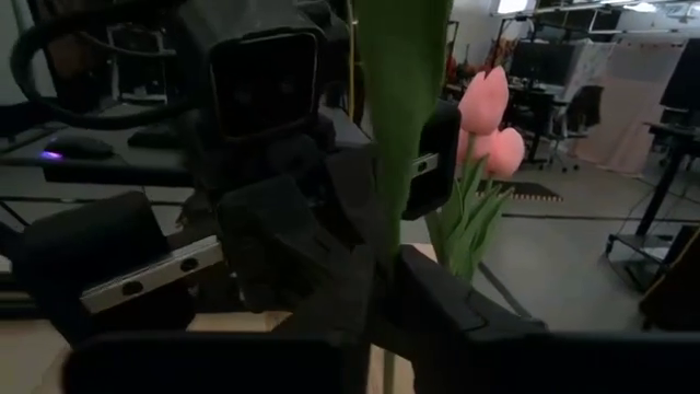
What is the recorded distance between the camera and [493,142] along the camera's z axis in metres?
0.28

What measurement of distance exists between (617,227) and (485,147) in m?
3.55

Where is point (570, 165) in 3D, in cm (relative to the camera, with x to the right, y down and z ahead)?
(280.3, -41.9, 454.6)

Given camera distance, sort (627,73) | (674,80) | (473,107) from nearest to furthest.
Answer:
(473,107)
(674,80)
(627,73)

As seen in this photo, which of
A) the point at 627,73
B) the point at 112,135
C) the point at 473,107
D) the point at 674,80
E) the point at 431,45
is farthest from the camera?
the point at 627,73

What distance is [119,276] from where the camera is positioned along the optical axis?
13.2cm

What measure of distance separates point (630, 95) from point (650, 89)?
0.590 feet

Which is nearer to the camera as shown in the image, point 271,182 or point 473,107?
point 271,182

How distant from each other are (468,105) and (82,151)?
815mm

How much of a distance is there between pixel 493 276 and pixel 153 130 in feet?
6.62

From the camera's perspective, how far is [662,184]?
252.6cm

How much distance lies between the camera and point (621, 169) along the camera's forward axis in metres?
4.34

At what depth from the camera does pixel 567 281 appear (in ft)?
7.32

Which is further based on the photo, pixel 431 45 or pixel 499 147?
pixel 499 147

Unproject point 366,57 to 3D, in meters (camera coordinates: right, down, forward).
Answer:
(0.003, -0.033, 0.084)

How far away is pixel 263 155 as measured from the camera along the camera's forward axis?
14.5 cm

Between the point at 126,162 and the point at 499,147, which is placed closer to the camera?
the point at 499,147

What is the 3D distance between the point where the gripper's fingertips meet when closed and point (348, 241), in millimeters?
25

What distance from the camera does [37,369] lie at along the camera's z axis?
14.71 inches

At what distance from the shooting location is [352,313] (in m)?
0.06

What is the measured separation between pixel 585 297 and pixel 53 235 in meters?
2.55

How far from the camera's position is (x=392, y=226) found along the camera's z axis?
0.360ft

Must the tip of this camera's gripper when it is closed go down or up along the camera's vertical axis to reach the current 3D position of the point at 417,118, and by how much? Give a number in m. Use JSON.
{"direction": "up", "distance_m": 0.039}

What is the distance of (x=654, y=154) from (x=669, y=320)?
11.000 feet

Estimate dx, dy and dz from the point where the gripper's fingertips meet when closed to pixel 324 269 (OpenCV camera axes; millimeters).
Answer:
(-20, 5, 8)

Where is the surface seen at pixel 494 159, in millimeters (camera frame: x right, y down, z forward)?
(115, -32, 286)

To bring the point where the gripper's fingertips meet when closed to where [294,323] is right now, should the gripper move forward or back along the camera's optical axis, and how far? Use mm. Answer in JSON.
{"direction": "back", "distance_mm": 48}
